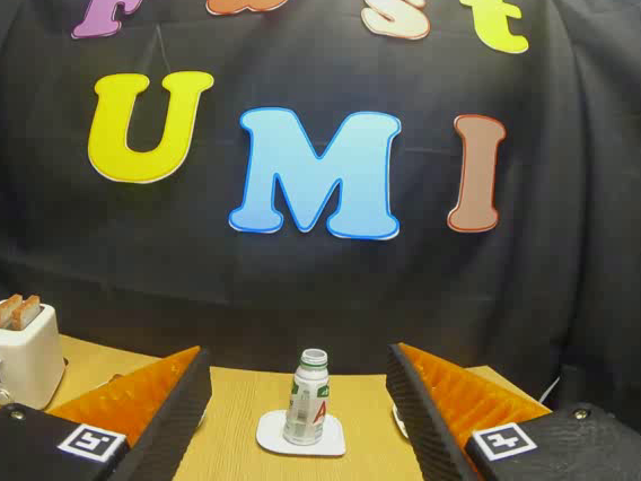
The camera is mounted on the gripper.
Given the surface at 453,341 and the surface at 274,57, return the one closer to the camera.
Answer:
surface at 274,57
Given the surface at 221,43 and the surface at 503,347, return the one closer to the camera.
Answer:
surface at 221,43
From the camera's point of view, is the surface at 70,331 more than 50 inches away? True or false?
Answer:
False
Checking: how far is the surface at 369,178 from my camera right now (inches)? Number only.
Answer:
20.3
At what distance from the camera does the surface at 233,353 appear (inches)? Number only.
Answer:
21.7
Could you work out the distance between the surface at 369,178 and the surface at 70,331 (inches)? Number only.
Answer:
23.8
